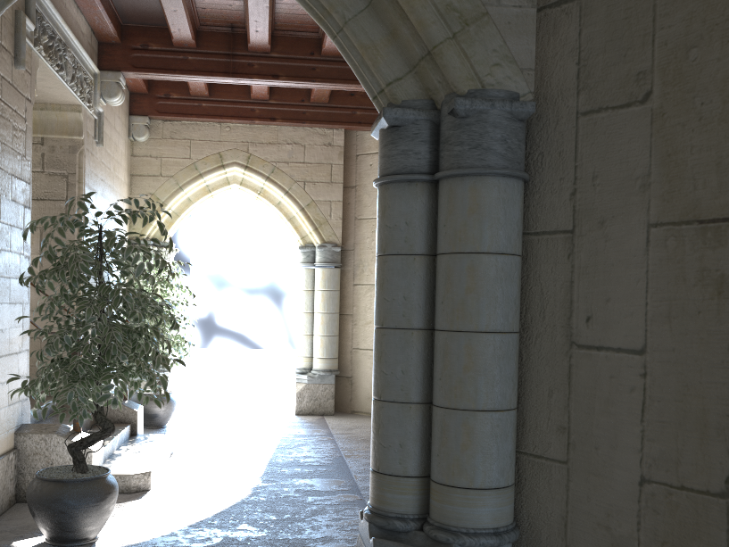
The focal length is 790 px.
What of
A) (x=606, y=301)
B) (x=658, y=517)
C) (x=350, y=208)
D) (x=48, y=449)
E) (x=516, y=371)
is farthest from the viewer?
(x=350, y=208)

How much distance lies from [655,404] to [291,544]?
2.11m

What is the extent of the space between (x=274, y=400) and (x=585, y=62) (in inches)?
292

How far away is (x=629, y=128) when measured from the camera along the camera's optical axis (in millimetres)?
2200

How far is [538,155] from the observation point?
8.07ft

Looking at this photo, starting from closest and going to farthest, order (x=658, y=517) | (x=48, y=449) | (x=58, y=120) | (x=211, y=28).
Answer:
1. (x=658, y=517)
2. (x=48, y=449)
3. (x=58, y=120)
4. (x=211, y=28)

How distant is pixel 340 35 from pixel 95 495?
228 centimetres

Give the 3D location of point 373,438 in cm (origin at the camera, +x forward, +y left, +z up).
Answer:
(254, -3, -54)

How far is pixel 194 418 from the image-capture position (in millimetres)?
7550

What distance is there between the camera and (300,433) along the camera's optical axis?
6.87 meters

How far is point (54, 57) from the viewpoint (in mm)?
4961

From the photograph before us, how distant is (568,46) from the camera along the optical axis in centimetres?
239

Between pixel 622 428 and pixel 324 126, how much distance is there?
6333 mm

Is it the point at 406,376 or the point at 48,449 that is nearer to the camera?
the point at 406,376

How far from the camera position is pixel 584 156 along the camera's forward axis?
7.60 feet

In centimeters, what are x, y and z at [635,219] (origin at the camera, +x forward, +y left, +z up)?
(216, -73, 15)

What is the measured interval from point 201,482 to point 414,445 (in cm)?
279

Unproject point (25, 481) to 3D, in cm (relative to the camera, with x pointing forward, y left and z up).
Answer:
(424, 186, -114)

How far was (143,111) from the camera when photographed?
7.82 m

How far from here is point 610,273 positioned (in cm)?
222

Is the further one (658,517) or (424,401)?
(424,401)

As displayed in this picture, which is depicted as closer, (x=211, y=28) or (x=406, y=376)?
(x=406, y=376)

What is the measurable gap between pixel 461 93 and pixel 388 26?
33cm
